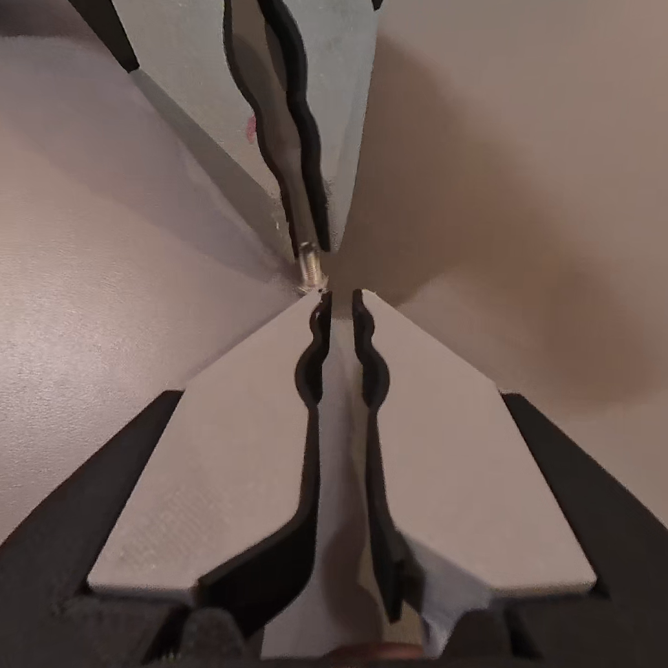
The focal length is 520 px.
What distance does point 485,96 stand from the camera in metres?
0.217

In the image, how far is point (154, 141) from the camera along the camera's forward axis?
0.669 ft

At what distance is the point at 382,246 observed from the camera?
7.47 inches

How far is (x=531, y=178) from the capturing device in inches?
7.99

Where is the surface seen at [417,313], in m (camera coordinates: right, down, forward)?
(0.029, -0.007, 0.181)

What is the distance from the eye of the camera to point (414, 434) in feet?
0.282

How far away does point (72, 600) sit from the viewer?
62 millimetres

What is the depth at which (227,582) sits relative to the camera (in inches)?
2.54

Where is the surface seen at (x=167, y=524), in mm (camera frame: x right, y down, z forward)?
(-23, 26, 71)

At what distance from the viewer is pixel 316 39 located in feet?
0.430

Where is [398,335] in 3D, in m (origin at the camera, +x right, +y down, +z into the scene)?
(0.014, 0.000, 0.112)

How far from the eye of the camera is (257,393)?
0.095m
